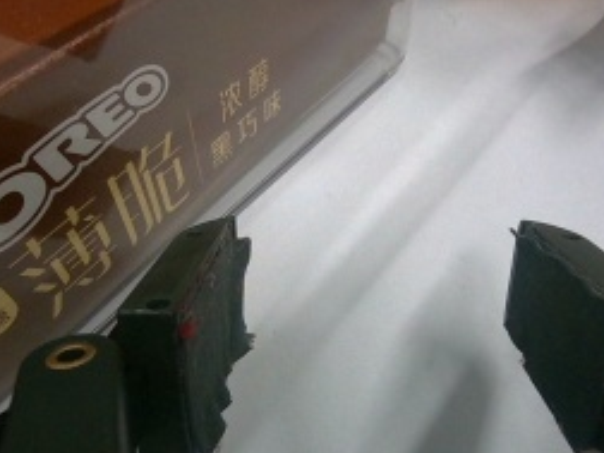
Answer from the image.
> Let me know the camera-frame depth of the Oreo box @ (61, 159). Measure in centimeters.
Approx. 8.2 centimeters.
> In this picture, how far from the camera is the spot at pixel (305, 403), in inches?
Approx. 4.2 inches.
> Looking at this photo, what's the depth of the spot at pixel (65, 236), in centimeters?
Approx. 9.1 centimeters.
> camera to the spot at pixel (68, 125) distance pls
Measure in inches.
Approx. 3.2 inches.
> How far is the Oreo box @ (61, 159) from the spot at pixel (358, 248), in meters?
Approx. 0.072 meters.
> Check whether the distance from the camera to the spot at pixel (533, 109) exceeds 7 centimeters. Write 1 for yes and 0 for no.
1
